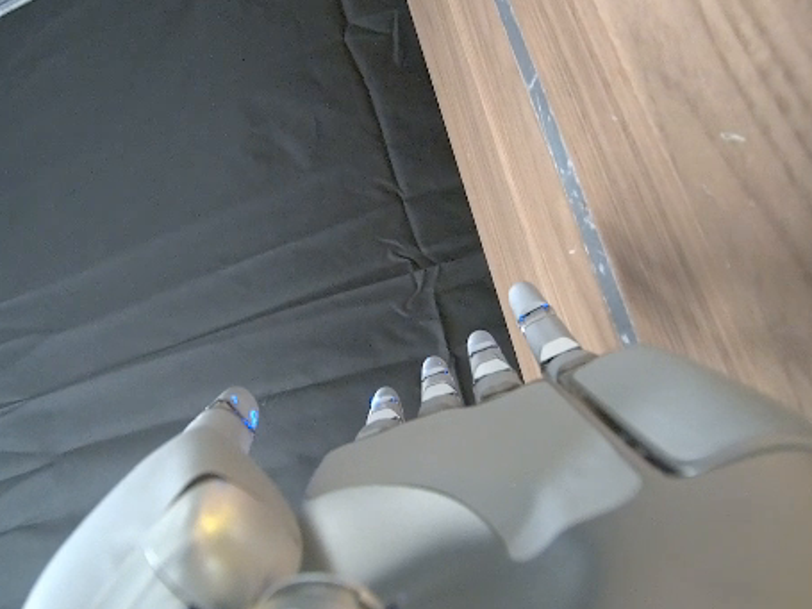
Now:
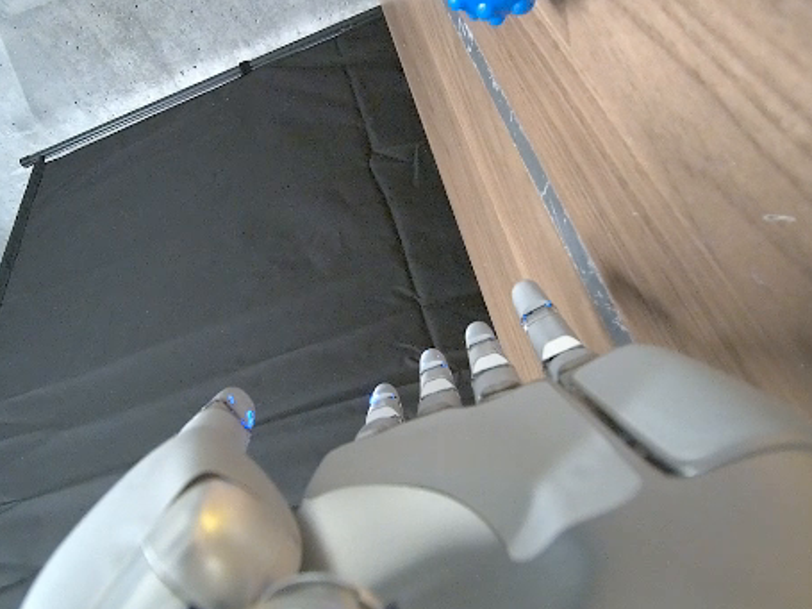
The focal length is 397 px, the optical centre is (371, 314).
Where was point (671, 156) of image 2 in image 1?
[653, 64]
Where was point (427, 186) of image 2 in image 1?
[408, 64]
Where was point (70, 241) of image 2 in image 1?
[18, 135]
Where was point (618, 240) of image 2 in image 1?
[596, 143]
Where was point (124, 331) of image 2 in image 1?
[99, 233]
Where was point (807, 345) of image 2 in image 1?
[735, 248]
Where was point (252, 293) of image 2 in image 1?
[229, 190]
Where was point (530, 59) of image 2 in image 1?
out of view
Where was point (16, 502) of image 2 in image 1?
[26, 401]
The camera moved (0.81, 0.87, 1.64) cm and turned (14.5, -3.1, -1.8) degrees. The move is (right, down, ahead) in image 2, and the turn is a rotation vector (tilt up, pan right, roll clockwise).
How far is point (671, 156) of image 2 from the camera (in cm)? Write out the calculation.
Match in image 1: (653, 64)
Lens distortion: small, but non-square pixels can throw off triangulation
Estimated depth ≈ 13.9 cm
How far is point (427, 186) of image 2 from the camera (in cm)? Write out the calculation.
Match in image 1: (408, 64)
Lens distortion: small, but non-square pixels can throw off triangulation
Estimated depth ≈ 67.3 cm
